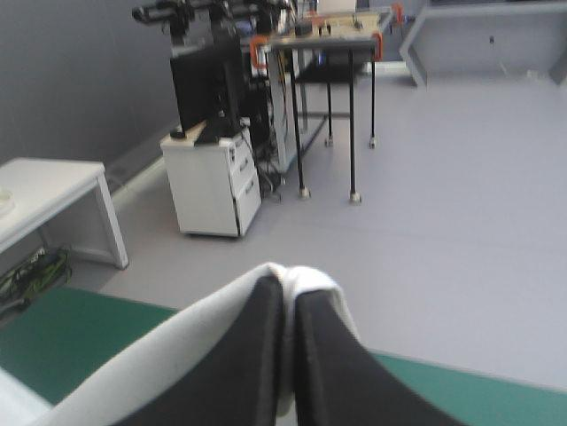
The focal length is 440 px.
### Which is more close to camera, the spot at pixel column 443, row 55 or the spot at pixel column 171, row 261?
Looks like the spot at pixel column 171, row 261.

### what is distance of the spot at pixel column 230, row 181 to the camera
7.5 feet, roughly.

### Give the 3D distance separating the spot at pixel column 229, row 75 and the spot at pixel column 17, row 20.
It comes to 3.6 feet.

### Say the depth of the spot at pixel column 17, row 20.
I'd estimate 7.4 feet.

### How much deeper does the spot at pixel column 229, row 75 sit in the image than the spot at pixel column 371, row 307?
1.6 feet, approximately.

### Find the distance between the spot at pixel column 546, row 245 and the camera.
Roughly 6.7 feet.

